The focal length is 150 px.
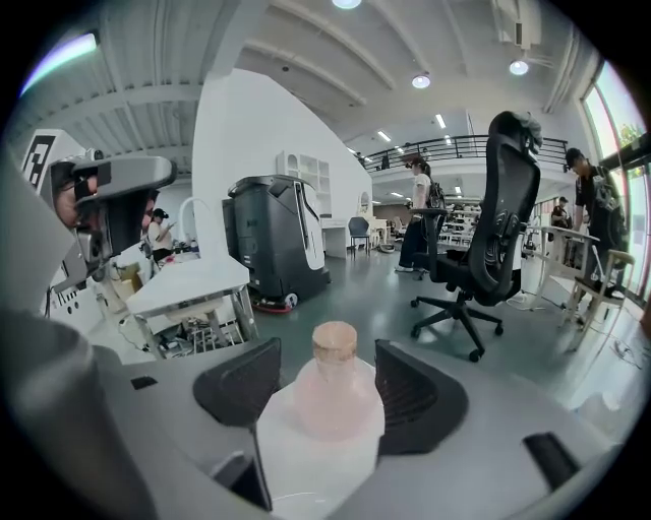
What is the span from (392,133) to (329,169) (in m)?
5.224

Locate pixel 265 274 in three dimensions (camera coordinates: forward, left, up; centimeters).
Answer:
(113.1, 47.7, -10.9)

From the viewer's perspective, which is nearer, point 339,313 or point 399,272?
point 339,313

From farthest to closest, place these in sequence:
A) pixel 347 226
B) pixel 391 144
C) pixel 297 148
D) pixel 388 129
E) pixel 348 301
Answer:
pixel 391 144
pixel 388 129
pixel 347 226
pixel 297 148
pixel 348 301

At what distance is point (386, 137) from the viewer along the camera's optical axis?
5.537 metres

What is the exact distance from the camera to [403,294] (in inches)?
53.80

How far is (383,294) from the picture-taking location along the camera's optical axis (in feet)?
4.605

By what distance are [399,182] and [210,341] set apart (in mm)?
7154

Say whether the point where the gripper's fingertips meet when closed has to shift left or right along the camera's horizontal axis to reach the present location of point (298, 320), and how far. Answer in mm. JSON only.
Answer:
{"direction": "left", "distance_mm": 202}

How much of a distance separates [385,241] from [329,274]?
348.7 centimetres

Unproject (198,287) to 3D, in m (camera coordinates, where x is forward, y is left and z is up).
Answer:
(0.475, 0.490, -0.104)

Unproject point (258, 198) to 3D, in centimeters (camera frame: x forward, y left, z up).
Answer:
(99.8, 49.3, 44.8)

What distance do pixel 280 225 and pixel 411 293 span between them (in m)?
1.343

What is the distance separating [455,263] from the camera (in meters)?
0.654

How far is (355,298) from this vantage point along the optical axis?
1.350m

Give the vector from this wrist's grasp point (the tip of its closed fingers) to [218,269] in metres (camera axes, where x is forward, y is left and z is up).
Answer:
(0.571, 0.548, 0.008)

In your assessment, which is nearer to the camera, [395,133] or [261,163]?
[261,163]

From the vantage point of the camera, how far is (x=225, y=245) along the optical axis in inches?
47.56

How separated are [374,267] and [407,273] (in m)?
0.525

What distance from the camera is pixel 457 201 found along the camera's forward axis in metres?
4.564

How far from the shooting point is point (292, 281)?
1.240 m

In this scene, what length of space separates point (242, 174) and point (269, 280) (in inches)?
66.38

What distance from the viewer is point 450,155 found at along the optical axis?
151.99 inches

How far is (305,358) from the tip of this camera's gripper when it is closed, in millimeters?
761

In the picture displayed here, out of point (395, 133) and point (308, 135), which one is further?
point (395, 133)

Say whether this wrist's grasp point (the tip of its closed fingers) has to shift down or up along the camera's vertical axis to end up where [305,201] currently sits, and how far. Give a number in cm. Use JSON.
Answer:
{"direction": "up", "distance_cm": 55.8}

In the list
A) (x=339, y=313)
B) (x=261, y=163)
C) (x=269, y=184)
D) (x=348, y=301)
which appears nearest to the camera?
(x=269, y=184)
